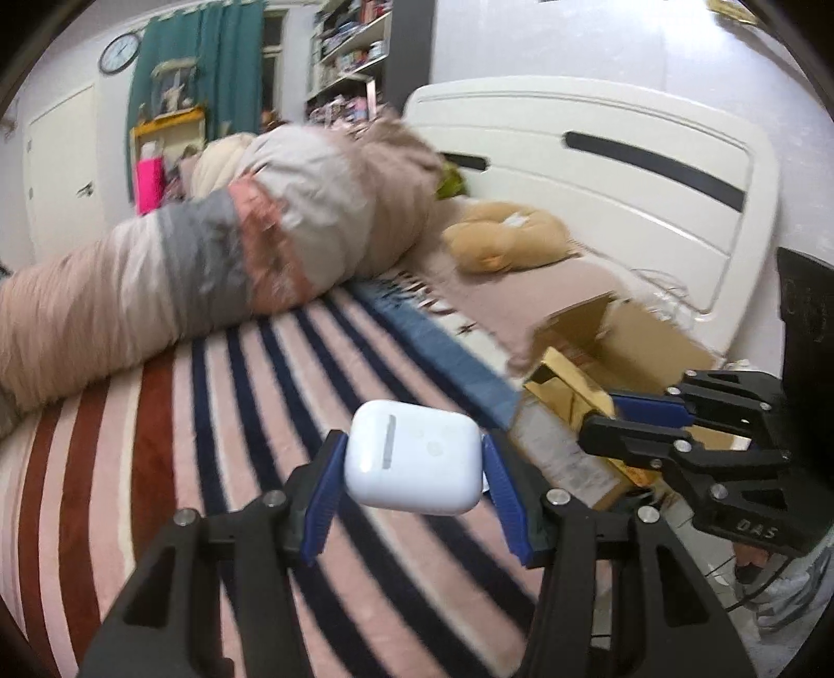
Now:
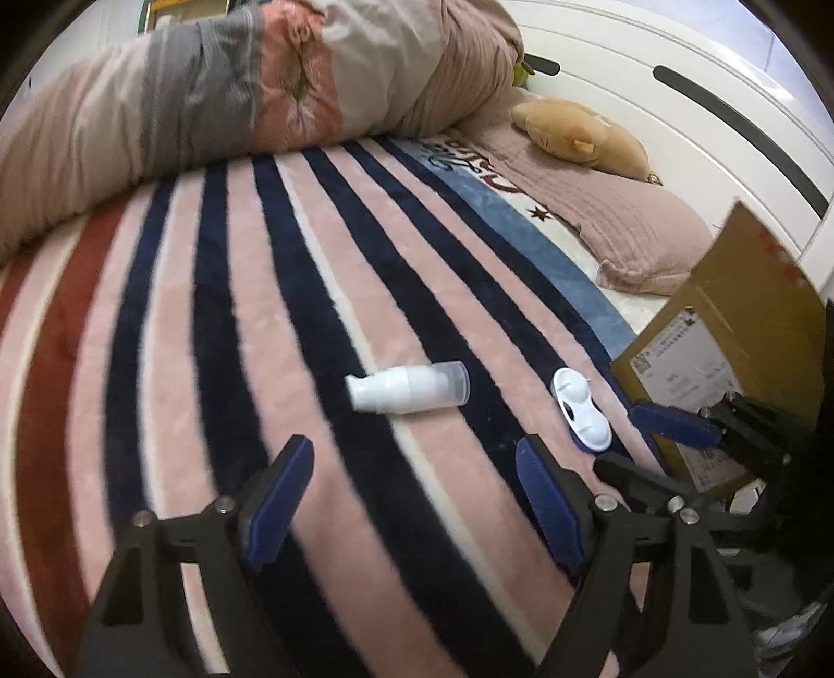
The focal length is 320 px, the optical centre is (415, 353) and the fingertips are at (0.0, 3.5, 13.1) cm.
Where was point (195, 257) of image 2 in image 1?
[237, 408]
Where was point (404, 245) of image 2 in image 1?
[365, 384]
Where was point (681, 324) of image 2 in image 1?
[528, 405]
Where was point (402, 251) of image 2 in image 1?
[364, 389]
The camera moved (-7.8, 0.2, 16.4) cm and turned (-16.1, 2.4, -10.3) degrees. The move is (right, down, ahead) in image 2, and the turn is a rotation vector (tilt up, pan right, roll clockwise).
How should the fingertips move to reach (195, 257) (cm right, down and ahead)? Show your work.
Match in image 1: (237, 408)
Lens distortion: too large to triangulate
Depth by eye ≈ 20.9 cm
Right of the camera ≈ -18.1 cm
Down from the camera ≈ -7.9 cm
From the fingertips = (right, down, depth) - fingertips = (-18.1, -7.9, 20.9) - (0.0, 3.5, 13.1) = (-18.1, -11.4, 7.8) cm
Between the fingers? no
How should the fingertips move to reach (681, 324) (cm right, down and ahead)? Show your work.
Match in image 1: (528, 405)
Lens distortion: too large to triangulate
Depth by eye ≈ 16.1 cm
Right of the camera ≈ 18.1 cm
Down from the camera ≈ -2.0 cm
From the fingertips = (right, down, depth) - fingertips = (18.1, -2.0, 16.1) - (0.0, 3.5, 13.1) = (18.1, -5.5, 3.0) cm
Between the fingers? no
